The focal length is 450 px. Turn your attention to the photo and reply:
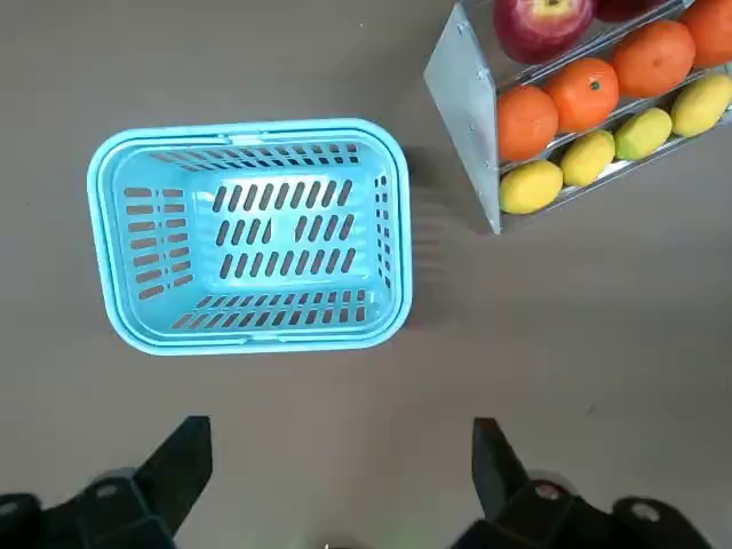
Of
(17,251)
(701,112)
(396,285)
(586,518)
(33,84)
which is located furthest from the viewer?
(17,251)

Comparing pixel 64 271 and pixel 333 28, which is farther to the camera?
pixel 64 271

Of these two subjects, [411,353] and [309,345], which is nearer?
[309,345]

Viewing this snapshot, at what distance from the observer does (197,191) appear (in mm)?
611

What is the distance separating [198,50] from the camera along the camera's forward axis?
1.913ft

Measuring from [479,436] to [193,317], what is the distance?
472mm

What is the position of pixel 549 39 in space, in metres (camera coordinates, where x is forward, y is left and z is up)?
(0.348, -0.144, 0.191)

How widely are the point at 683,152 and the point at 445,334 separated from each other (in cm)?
41.1

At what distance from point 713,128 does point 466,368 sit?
1.543 ft

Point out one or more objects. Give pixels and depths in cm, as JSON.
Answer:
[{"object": "light blue lattice plastic basket", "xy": [248, 235], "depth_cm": 62.6}]

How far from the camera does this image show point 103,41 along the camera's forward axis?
58.2cm

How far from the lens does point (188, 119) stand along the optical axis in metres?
0.598

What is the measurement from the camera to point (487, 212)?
1.980 feet

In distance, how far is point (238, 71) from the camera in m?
0.587

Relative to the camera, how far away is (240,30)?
579 mm

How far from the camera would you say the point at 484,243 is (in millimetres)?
625

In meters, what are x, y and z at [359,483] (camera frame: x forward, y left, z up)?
(0.691, 0.013, -0.316)

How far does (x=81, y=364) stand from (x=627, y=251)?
2.674ft
